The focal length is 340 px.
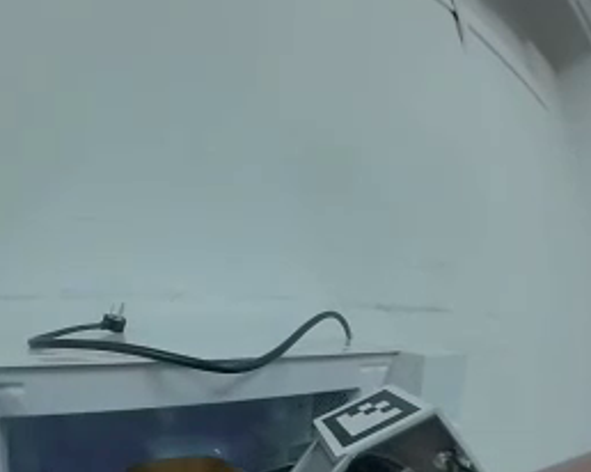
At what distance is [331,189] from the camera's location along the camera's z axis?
29.47 inches

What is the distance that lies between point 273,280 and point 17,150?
0.475m

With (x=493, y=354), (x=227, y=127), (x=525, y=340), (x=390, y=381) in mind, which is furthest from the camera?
(x=525, y=340)

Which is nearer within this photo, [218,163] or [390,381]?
[390,381]

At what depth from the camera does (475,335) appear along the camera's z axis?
977mm

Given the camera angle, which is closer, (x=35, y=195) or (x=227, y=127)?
(x=35, y=195)

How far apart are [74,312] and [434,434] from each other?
1.550ft

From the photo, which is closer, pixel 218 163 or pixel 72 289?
pixel 72 289

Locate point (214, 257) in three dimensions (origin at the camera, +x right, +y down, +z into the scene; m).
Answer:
(-0.133, 0.033, 0.570)

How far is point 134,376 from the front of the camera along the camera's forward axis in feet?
0.597

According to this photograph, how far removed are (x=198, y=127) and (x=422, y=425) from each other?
22.76 inches

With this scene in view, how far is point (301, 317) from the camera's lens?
0.642 metres

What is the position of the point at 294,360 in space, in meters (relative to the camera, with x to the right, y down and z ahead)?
(0.002, 0.092, 0.250)

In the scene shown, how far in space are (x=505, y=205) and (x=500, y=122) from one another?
0.357 metres

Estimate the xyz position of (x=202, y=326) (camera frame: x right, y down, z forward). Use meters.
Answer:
(-0.147, 0.142, 0.530)

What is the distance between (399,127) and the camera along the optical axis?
0.934m

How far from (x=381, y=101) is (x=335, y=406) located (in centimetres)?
80.3

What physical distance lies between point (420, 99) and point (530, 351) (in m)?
0.966

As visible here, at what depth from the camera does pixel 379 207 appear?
2.693ft

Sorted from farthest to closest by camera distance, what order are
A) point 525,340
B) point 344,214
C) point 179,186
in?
point 525,340 → point 344,214 → point 179,186

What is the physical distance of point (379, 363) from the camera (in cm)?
30.5

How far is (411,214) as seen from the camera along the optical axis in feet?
2.897

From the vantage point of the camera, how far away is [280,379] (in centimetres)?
24.1
